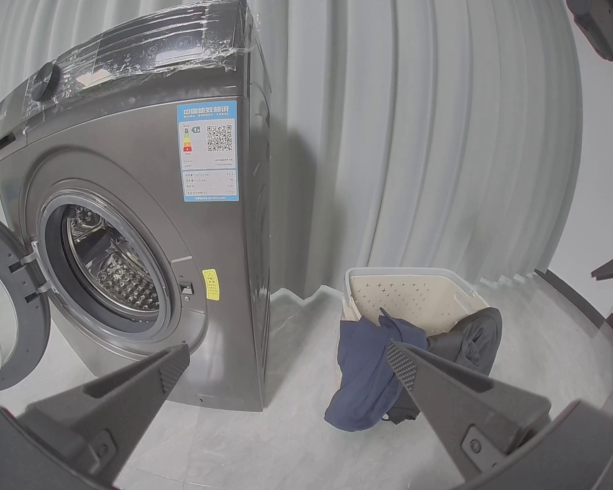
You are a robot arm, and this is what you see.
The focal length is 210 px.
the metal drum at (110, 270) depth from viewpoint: 49.1 centimeters.
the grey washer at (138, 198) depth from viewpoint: 21.7 centimeters.
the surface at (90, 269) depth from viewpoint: 38.1 centimeters.
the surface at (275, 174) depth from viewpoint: 72.9 centimeters.
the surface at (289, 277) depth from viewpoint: 95.9 centimeters.
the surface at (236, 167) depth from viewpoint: 21.1 centimeters.
